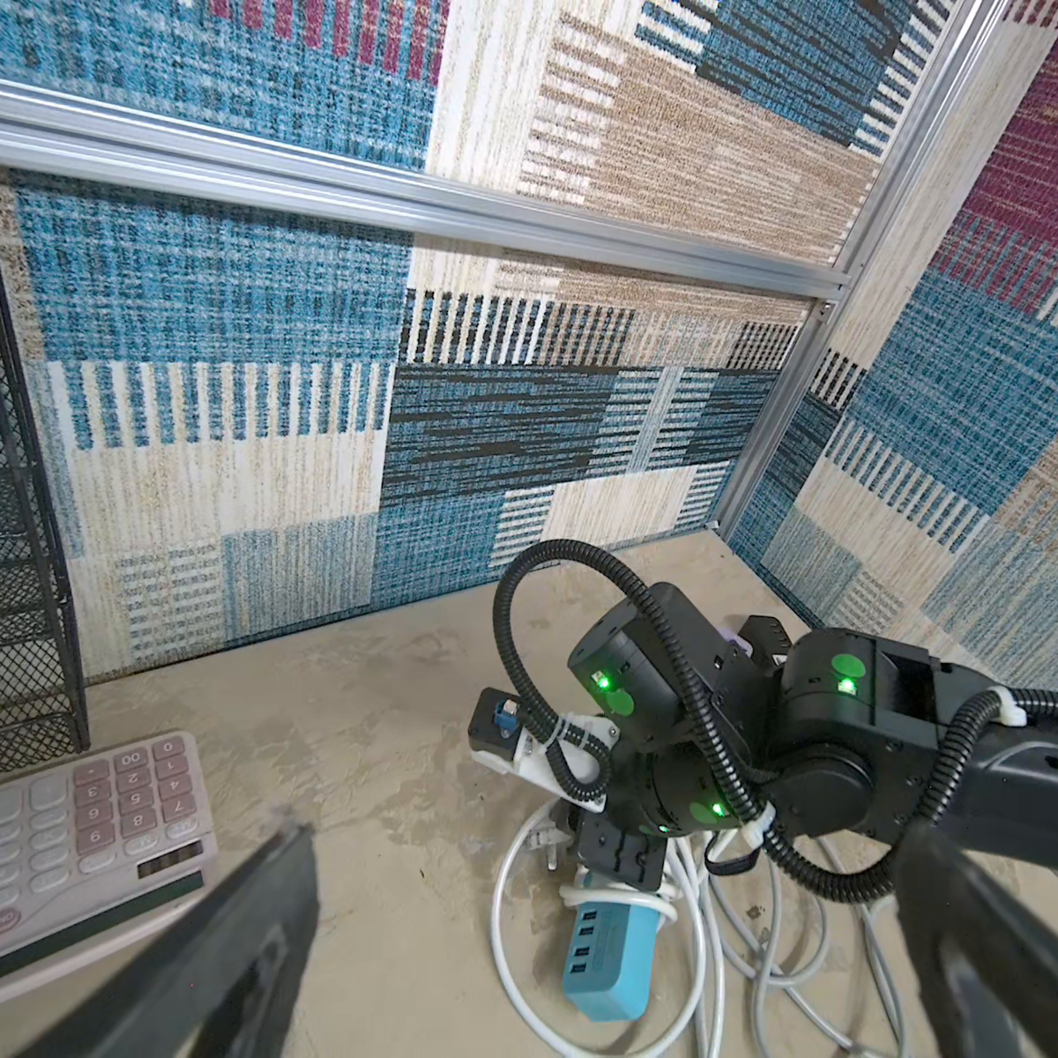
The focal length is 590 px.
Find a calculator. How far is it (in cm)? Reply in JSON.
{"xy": [88, 846], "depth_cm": 36.7}
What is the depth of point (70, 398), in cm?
34.5
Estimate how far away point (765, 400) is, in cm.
84.7
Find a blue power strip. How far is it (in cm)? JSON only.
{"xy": [612, 945], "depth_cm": 36.1}
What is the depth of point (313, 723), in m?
0.49
